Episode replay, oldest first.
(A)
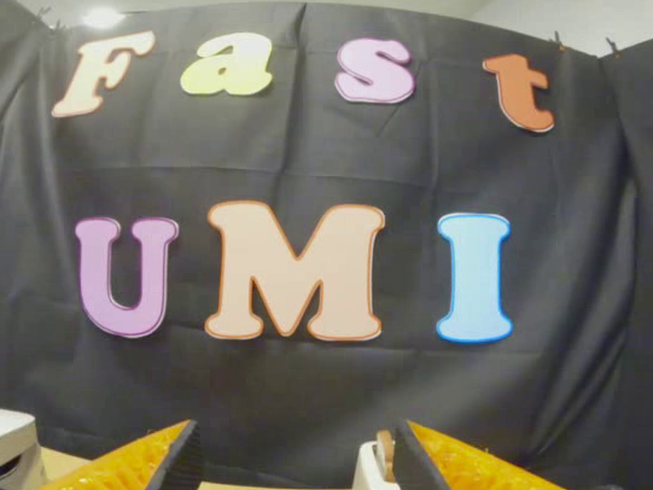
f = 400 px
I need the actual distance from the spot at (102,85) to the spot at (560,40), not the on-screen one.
168.7 centimeters
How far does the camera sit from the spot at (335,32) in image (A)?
97.0 centimeters
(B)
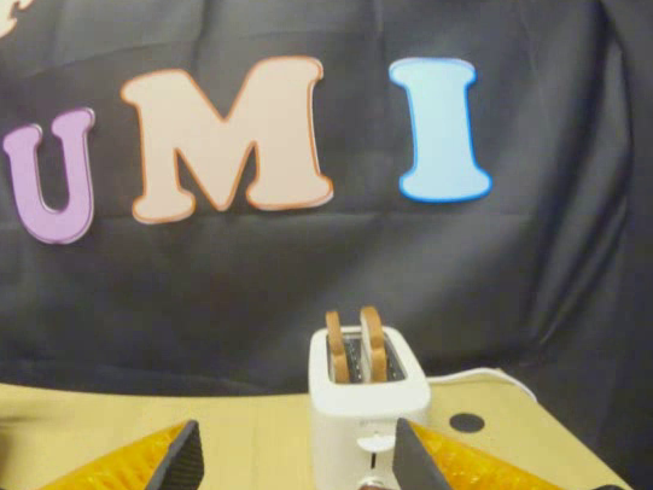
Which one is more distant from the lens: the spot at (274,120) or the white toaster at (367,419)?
The spot at (274,120)
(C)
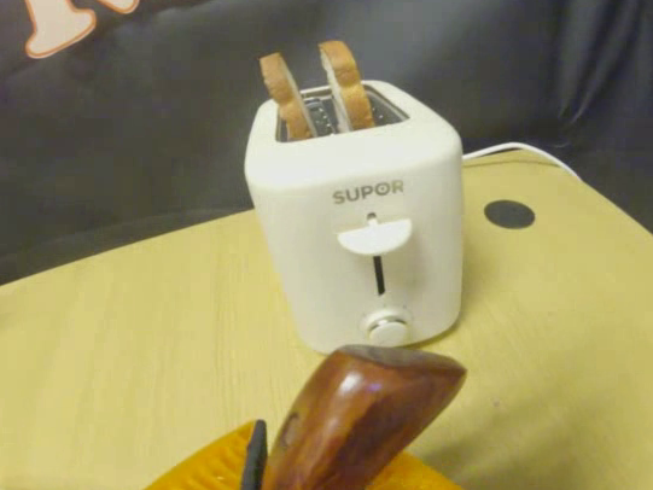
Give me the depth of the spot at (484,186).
41.9 centimeters
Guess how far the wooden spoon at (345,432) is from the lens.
7.6 centimeters
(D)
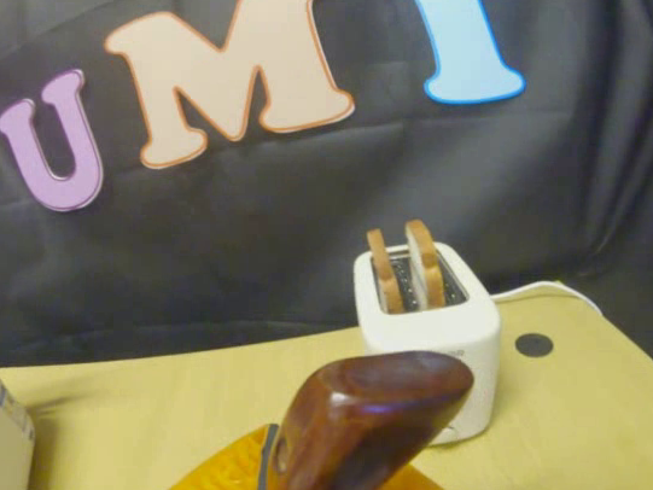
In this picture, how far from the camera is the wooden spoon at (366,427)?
6.1 centimeters
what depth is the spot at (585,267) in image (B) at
68.2 centimeters
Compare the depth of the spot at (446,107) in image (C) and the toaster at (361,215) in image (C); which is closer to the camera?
The toaster at (361,215) in image (C)
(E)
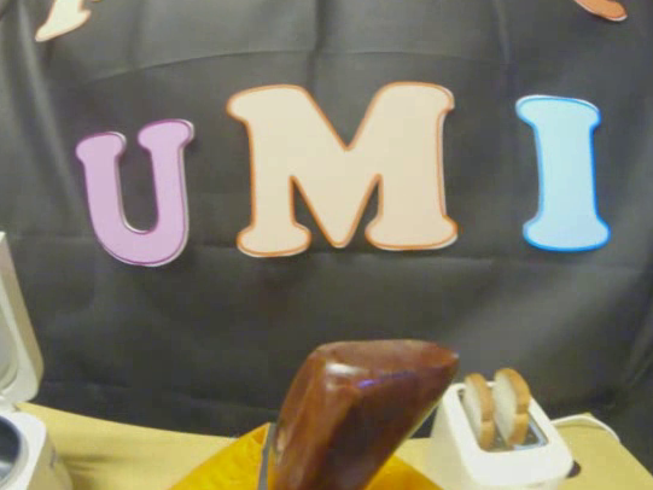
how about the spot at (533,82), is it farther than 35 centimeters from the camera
Yes
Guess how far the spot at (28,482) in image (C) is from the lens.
20.3 centimeters
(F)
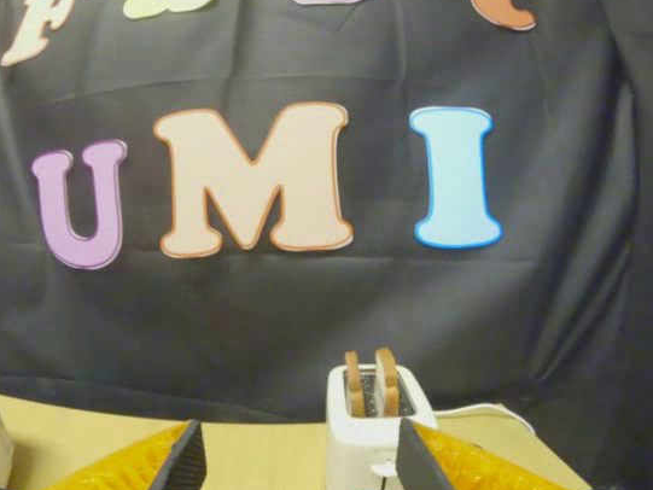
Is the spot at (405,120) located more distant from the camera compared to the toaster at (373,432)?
Yes
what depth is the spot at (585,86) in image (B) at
64.0 centimeters
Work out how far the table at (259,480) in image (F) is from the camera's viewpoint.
46.1 centimeters
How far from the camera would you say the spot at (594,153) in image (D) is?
57.1 centimeters
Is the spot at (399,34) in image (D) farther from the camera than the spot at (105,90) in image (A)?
No
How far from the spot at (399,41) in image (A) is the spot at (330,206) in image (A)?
62.0 centimeters
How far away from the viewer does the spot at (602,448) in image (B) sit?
60.7 centimeters
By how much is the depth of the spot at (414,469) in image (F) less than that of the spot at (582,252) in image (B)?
56.1 centimeters
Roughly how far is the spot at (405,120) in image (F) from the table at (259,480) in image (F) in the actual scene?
75.7 centimeters
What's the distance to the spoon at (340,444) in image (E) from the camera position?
6.6 centimeters
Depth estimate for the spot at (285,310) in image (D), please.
73.2 centimeters
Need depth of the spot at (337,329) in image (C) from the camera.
25.7 centimeters
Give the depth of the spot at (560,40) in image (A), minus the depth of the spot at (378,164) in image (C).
101.5 centimeters
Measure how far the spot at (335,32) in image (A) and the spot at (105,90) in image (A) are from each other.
66.1 centimeters
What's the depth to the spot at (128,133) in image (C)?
52.0 centimeters
